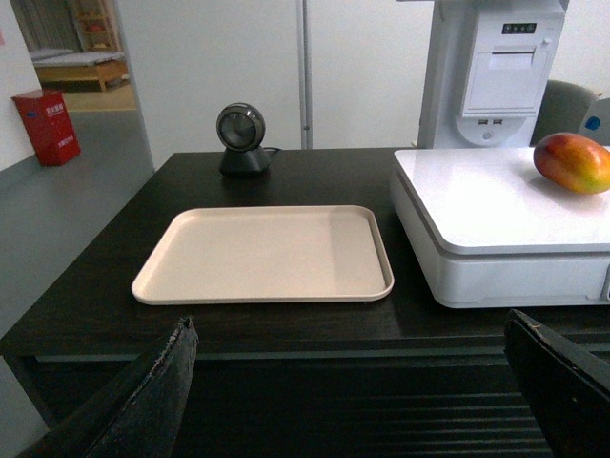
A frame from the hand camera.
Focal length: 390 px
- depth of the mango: 43 centimeters
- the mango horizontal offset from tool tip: right by 28 centimeters
